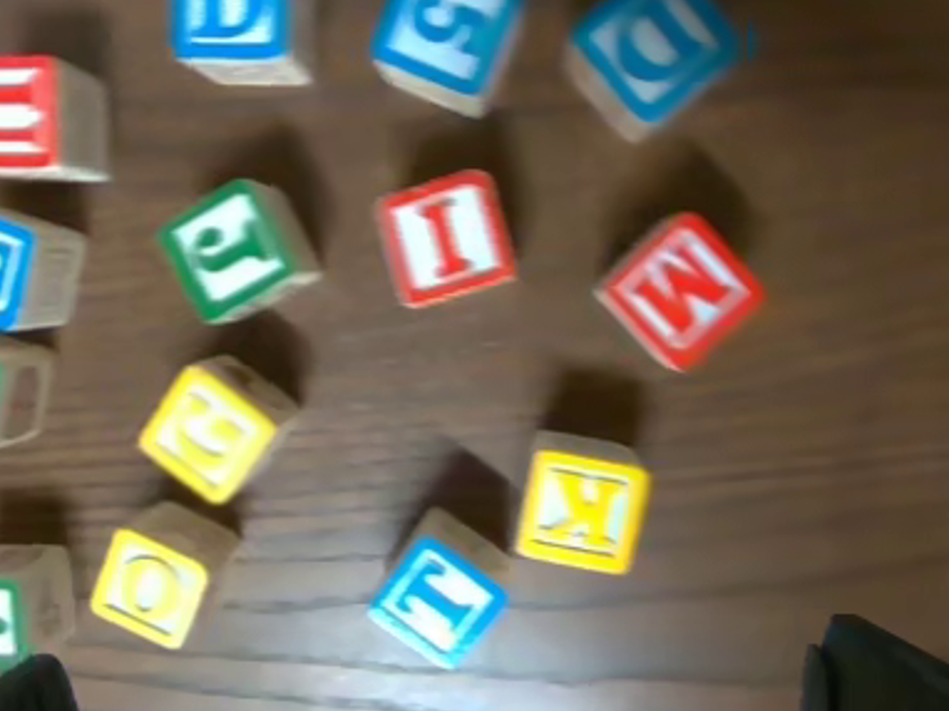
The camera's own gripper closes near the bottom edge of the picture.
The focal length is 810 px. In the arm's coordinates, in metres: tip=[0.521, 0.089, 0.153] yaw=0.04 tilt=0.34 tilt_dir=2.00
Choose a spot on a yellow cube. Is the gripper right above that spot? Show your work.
Yellow cube: at (587, 493)
Going straight down, the gripper lands at: (491, 468)
Gap right in the picture ~ 0.028 m
Gap up in the picture ~ 0.000 m
Picture right, in the arm's axes = (cos(yaw), sin(yaw)) = (cos(0.04), sin(0.04)) = (0.999, 0.040)
Picture up, in the arm's axes = (-sin(yaw), cos(yaw)) = (-0.040, 0.999)
Move = gap right * picture right + gap up * picture up = 0.028 * (0.999, 0.040) + 0.000 * (-0.040, 0.999) = (0.028, 0.001) m
Target = tip + move = (0.521, 0.089) + (0.028, 0.001) = (0.549, 0.090) m
Length of the move = sqrt(0.028**2 + 0.001**2) = 0.028 m
Lined up (within 0.02 m)? 0.028 >= 0.02, so no
